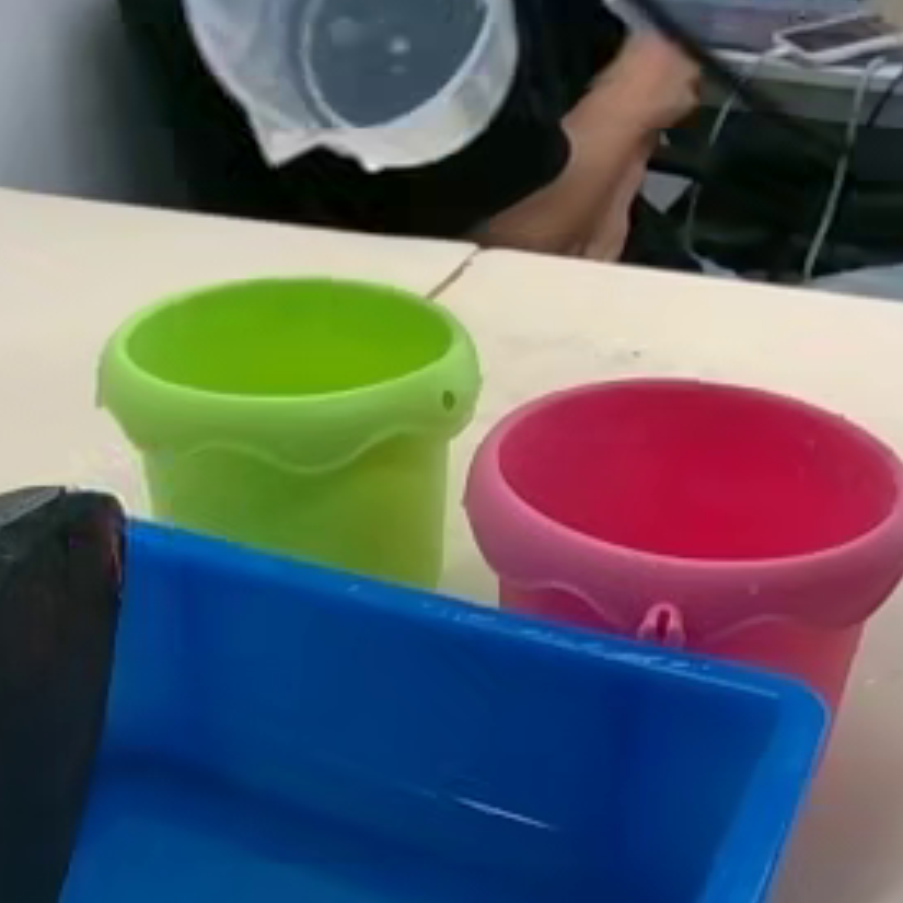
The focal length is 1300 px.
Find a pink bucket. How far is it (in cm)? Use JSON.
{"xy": [704, 517], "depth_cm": 36.4}
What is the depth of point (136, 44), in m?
0.914
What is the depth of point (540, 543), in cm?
29.3
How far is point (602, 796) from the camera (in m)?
0.281
